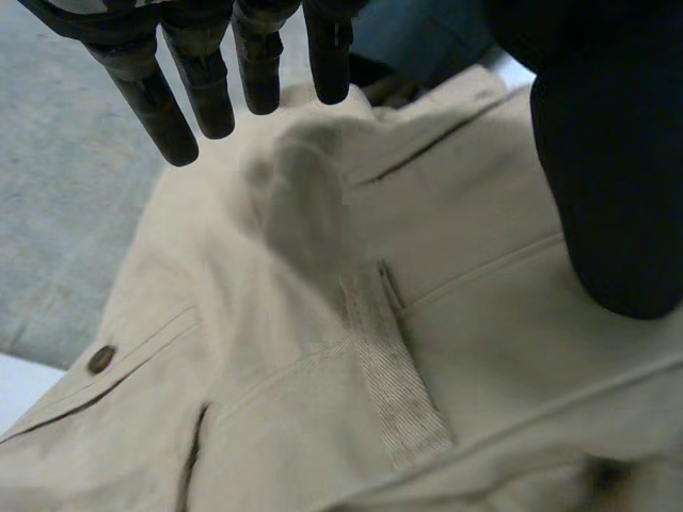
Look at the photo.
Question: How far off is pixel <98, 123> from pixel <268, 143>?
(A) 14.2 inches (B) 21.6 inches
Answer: (A) 14.2 inches

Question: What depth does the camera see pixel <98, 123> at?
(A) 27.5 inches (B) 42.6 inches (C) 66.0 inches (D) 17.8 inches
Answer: (D) 17.8 inches

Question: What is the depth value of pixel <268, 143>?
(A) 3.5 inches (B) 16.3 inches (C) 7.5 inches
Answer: (C) 7.5 inches

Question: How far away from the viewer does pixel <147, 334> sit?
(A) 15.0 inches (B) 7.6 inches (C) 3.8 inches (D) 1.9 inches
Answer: (B) 7.6 inches

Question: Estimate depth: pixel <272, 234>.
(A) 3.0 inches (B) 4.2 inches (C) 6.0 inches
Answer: (C) 6.0 inches

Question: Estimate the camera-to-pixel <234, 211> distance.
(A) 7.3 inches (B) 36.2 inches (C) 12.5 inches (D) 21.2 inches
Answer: (A) 7.3 inches

